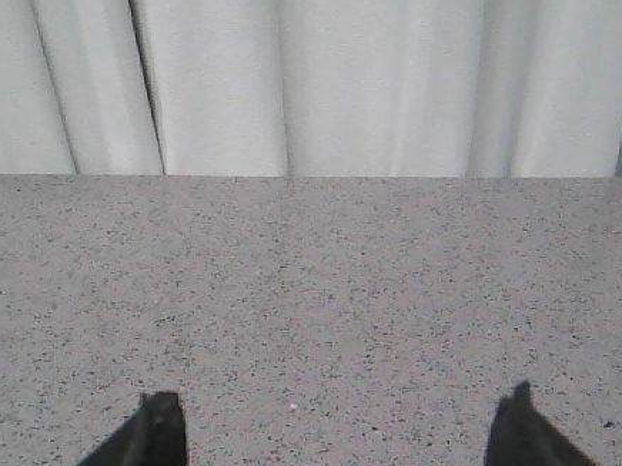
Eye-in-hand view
the spot at pixel x=328, y=211 observed depth	0.568 metres
larger camera distance the spot at pixel x=126, y=16 or the spot at pixel x=390, y=374	The spot at pixel x=126, y=16
distance from camera to the spot at pixel x=220, y=264	0.510 metres
the spot at pixel x=86, y=26 distance from the spot at pixel x=535, y=451	0.513 metres
the spot at pixel x=535, y=451 camera range	0.092 metres
depth reading for the spot at pixel x=263, y=93	0.568 metres
